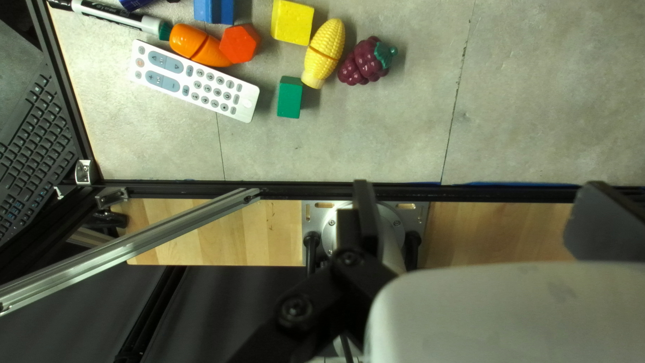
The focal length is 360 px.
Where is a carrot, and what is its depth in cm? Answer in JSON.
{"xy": [195, 45], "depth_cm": 39.5}
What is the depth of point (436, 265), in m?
0.59
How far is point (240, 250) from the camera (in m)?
0.57
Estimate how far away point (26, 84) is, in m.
0.56
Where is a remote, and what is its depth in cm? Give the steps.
Location: (164, 70)
Endpoints: (130, 58), (255, 107)
Span in pixels = √((255 − 130)² + (107 − 58)²) = 134 px
Physical span ≈ 15.1 cm
Distance = focal length × physical span / span in pixels = 360 × 15.1 / 134 = 40.6 cm
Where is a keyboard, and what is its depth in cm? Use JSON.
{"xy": [34, 155], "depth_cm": 63.1}
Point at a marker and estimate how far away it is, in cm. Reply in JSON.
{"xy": [110, 16], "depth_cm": 39.3}
